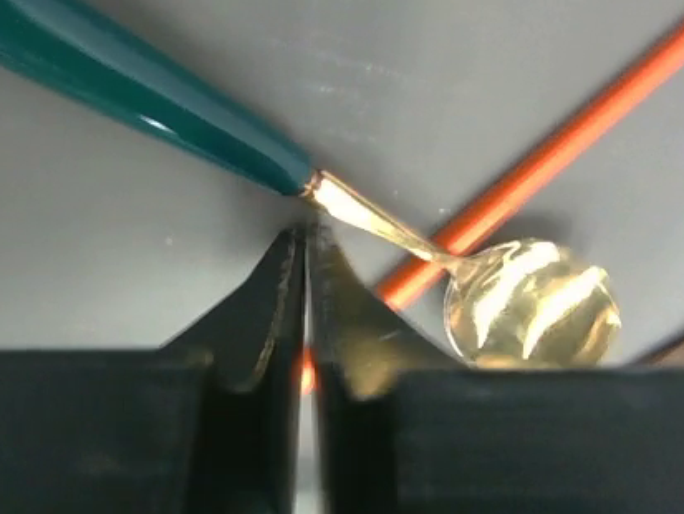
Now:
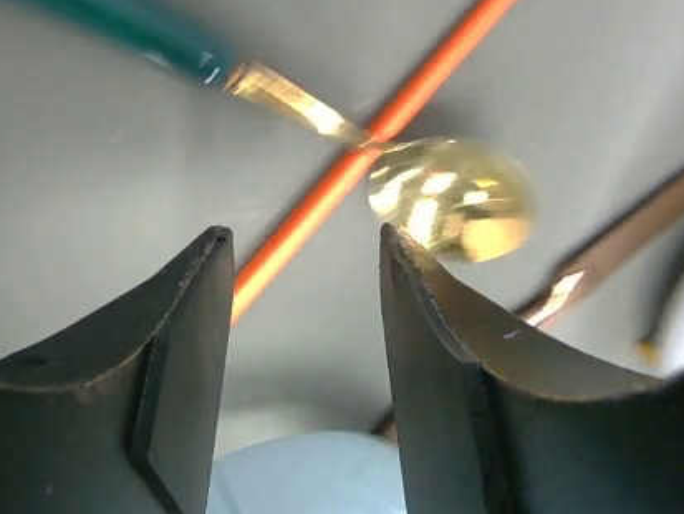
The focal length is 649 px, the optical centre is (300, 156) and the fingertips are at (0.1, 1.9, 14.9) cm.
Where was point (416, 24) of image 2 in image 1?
[510, 134]
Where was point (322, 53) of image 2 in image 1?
[398, 164]
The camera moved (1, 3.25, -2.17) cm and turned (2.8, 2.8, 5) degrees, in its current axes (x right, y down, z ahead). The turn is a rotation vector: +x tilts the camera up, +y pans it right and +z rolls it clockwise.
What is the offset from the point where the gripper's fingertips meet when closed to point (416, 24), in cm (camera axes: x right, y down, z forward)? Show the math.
In image 1: (510, 134)
Lens distortion: small
Corrected for the turn = (510, 134) rotated by (-2.8, -2.8, -5) degrees = (474, 149)
Shift in y = 149 - 24 = 125 px
Pixels from centre = 149 - 156 = -7 px
Depth = (focal length · move down - pixels from centre · move ahead) / shift = (649 · 3.25 - (-7) · (-2.17)) / 125 = (2109.25 - 15.19) / 125 = 2094.06 / 125 = 16.8 cm
Right of the camera = (x - centre x) · depth / focal length = (416 - 300) · 16.8 / 649 = 3.0 cm
Down from the camera = (y - centre y) · depth / focal length = (24 - 156) · 16.8 / 649 = -3.4 cm
Offset = (right, down, depth) - fingertips = (3.0, -3.4, 16.8) - (0.1, 1.9, 14.9) = (2.9, -5.3, 1.9) cm
Between the fingers? no
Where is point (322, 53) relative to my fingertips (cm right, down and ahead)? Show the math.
In image 1: (398, 164)
Lens distortion: small
Corrected for the turn = (398, 164) rotated by (-2.8, -2.8, -5) degrees = (368, 188)
Shift in y = 188 - 53 = 135 px
Pixels from centre = 188 - 156 = 32 px
Depth = (focal length · move down - pixels from centre · move ahead) / shift = (649 · 3.25 - 32 · (-2.17)) / 135 = (2109.25 - (-69.44)) / 135 = 2178.69 / 135 = 16.1 cm
Right of the camera = (x - centre x) · depth / focal length = (322 - 300) · 16.1 / 649 = 0.5 cm
Down from the camera = (y - centre y) · depth / focal length = (53 - 156) · 16.1 / 649 = -2.6 cm
Offset = (right, down, depth) - fingertips = (0.5, -2.6, 16.1) - (0.1, 1.9, 14.9) = (0.4, -4.5, 1.2) cm
Between the fingers? no
